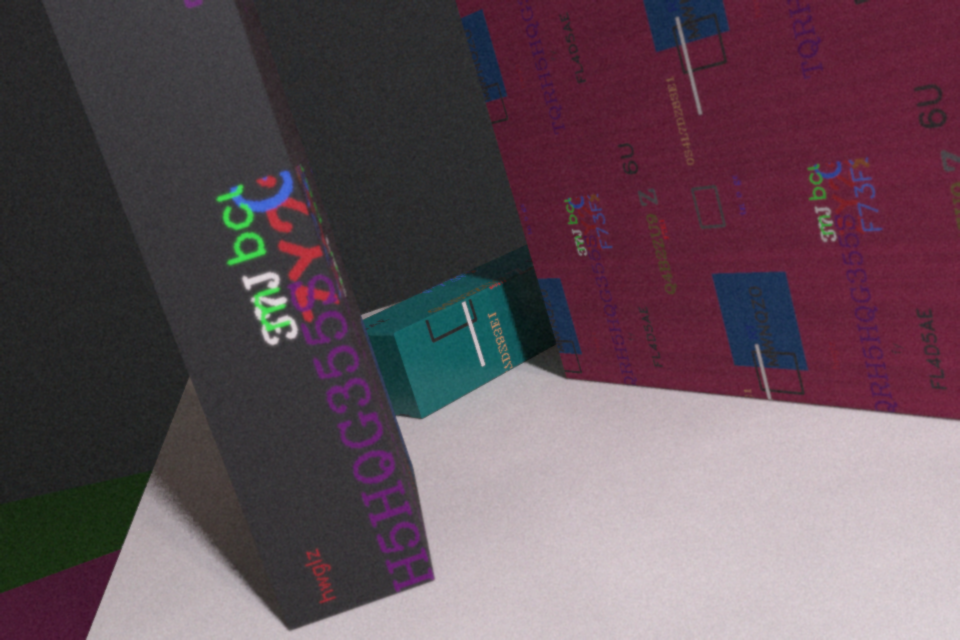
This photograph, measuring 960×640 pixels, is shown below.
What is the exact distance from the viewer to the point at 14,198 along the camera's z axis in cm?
376.8

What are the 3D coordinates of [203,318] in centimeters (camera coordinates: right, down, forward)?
(-6.5, 0.0, 22.1)

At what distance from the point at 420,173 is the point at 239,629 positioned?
3234mm

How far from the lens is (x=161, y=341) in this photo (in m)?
3.83

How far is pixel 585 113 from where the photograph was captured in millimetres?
304

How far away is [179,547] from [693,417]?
17.7cm

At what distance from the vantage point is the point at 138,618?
10.82 inches

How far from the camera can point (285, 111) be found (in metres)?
0.26

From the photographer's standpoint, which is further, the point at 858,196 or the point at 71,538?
the point at 71,538

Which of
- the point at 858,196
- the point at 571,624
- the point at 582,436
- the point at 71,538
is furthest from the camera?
the point at 71,538

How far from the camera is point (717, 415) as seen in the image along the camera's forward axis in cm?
29.0

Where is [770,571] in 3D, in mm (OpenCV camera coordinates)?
(62, 54, 202)

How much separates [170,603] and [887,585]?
0.649 ft

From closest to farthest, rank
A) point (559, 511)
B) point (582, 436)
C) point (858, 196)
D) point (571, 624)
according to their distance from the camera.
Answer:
point (571, 624)
point (858, 196)
point (559, 511)
point (582, 436)

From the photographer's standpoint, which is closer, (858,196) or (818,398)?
(858,196)

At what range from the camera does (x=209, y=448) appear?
424mm

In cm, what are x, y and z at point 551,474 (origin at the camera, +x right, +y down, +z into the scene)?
(2.2, 4.7, 28.5)

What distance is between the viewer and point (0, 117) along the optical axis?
3.68 meters

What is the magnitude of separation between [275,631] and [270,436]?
0.05 metres

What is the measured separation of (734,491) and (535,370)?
6.17 inches

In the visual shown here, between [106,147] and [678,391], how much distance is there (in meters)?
0.20

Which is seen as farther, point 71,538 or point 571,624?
point 71,538

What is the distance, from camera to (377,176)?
3455 millimetres
